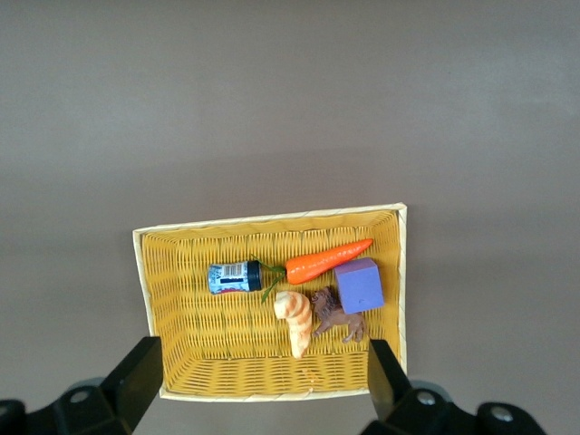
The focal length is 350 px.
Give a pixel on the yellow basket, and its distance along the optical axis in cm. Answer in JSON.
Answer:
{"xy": [227, 363], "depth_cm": 58.4}

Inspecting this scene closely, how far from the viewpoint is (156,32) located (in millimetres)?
505

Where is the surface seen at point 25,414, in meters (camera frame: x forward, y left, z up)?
(0.104, 0.080, -0.058)

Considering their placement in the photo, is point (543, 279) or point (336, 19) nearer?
point (336, 19)

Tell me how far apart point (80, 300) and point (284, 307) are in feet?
1.173

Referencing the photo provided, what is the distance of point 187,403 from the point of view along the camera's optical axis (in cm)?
60.9

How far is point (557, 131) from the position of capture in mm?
518

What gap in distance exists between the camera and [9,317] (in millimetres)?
594

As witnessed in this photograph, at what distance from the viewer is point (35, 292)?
58.5 centimetres

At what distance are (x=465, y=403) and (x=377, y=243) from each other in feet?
1.086

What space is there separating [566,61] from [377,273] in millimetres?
409

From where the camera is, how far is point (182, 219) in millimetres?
556

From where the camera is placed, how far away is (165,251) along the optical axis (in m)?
0.546

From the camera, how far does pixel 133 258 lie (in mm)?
570

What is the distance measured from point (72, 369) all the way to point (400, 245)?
0.593 meters

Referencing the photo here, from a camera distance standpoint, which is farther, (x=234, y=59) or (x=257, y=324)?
(x=257, y=324)

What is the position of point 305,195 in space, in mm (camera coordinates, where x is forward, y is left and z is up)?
(544, -21, 37)

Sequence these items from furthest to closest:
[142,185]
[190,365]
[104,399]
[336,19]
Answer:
[190,365]
[142,185]
[336,19]
[104,399]
